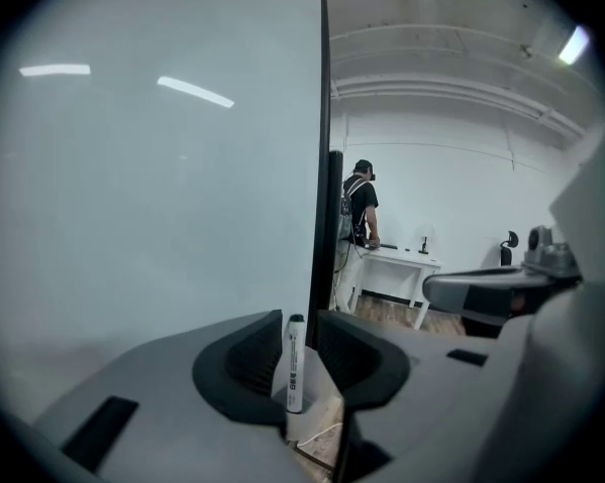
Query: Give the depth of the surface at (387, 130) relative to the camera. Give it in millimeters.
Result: 1766 millimeters
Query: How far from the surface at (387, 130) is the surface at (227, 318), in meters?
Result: 2.704 meters
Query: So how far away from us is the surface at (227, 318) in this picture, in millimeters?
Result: 96 millimeters
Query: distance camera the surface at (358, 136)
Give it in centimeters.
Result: 198.4 centimeters
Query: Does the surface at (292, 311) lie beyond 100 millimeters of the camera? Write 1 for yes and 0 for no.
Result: 1
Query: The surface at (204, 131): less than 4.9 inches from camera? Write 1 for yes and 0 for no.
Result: 1
